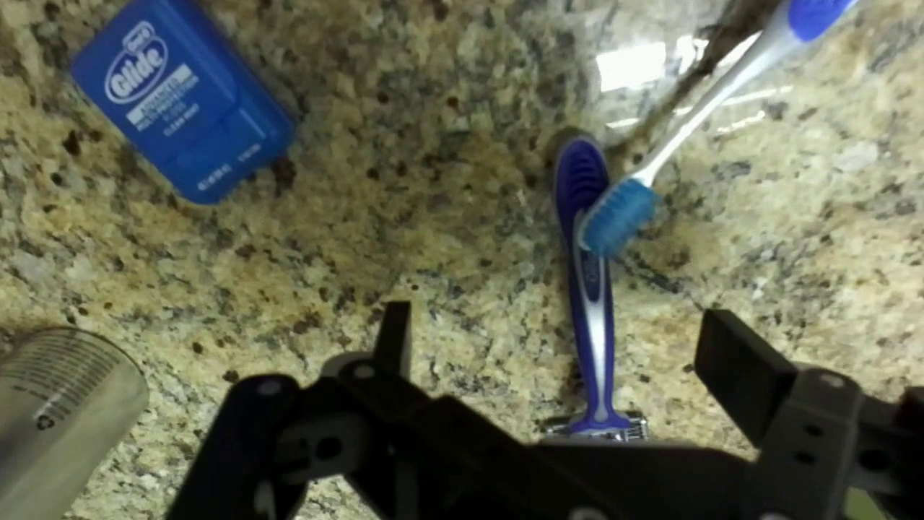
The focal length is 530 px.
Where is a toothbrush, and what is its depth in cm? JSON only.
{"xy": [601, 224], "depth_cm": 14.6}
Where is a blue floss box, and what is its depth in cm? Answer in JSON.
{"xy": [162, 73], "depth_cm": 14.1}
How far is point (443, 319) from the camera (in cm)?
19.4
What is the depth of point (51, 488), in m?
0.173
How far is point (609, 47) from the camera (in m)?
0.146
